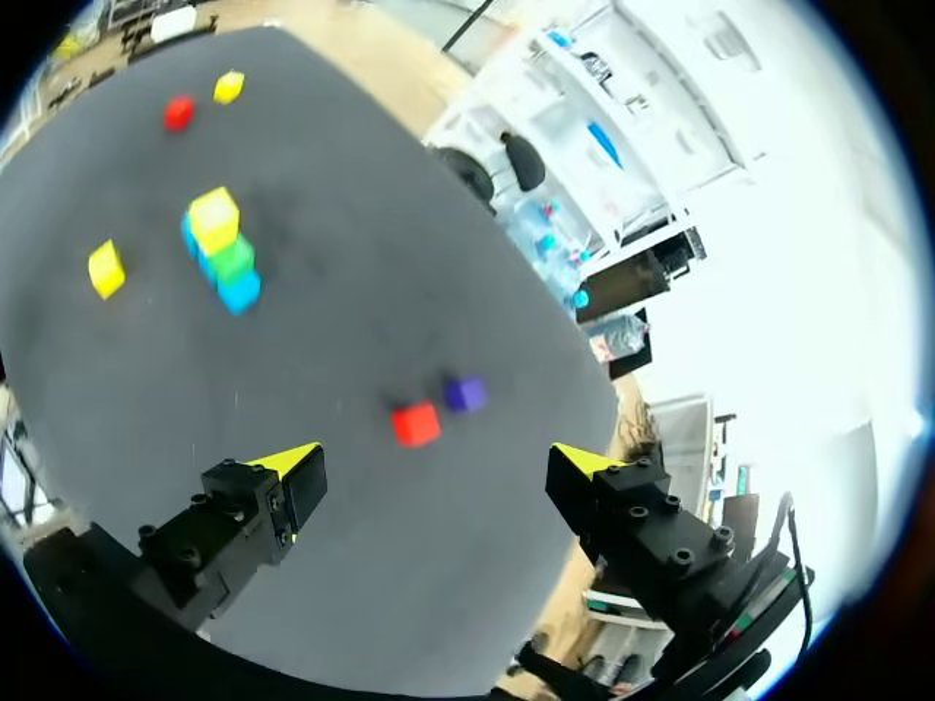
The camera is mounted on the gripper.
- If this photo were converted to a disparity image with closer points shown lighter, which would be lighter, the red cube at column 417, row 427 or the green cube at column 228, row 263?
- the green cube
- If something is placed just left of the yellow cube at column 212, row 212 in the picture, is it on the side of the yellow cube at column 212, row 212 that faces the purple cube at column 465, row 395?
- no
- If the green cube at column 228, row 263 and the red cube at column 417, row 427 swapped places, which one would move rightward in the picture, the red cube at column 417, row 427 or the green cube at column 228, row 263?
- the green cube
- Which direction, left or right in the image, do you nudge the red cube at column 417, row 427 to move it nearer the yellow cube at column 212, row 212?
- left
- Measuring in pixels up from the bottom edge of the photo, is the yellow cube at column 212, row 212 at a greater height than the red cube at column 417, row 427?
- yes
- Suppose scene points in front of the lens get negative z values. Which object's z is the maximum of the two, the yellow cube at column 212, row 212 or the red cube at column 417, row 427?
- the yellow cube
